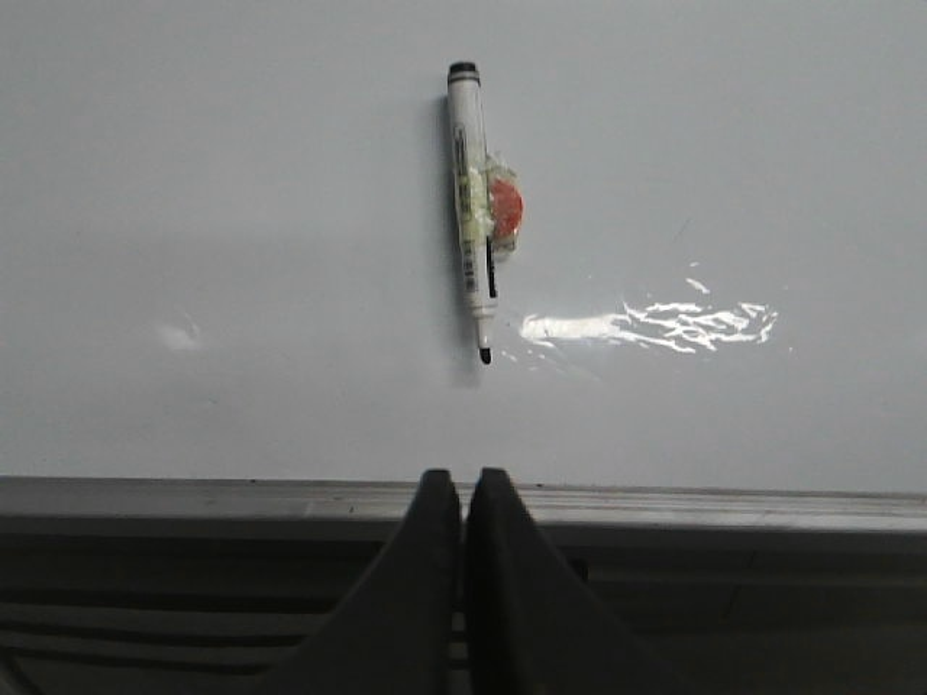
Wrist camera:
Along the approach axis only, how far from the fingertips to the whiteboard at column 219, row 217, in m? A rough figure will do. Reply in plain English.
Ignoring sideways offset, the whiteboard at column 219, row 217 is ahead of the fingertips along the gripper's pointing direction by 0.24 metres.

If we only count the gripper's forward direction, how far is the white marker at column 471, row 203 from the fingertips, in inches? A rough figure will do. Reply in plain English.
Along the tool axis, the white marker at column 471, row 203 sits beyond the tool tip by 8 inches.

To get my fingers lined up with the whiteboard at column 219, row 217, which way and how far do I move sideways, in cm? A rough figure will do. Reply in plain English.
Measured left/right from the fingertips, the whiteboard at column 219, row 217 sits 11 centimetres left.

